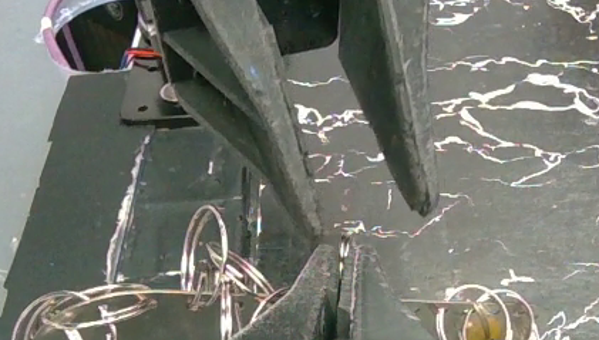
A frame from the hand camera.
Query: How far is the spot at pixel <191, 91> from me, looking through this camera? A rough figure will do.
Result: The camera is 20 cm from the spot at pixel <191, 91>.
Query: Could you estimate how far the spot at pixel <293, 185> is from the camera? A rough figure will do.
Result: I'd estimate 16 cm.
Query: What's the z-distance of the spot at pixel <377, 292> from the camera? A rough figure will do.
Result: 11 cm.
